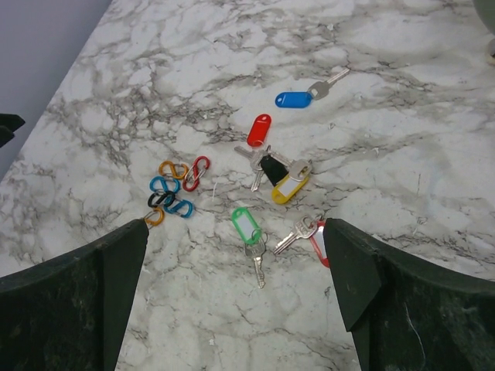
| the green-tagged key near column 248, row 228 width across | 2.3 cm |
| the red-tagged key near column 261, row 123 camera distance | 38.2 cm |
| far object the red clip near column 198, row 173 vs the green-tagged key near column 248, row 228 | the red clip |
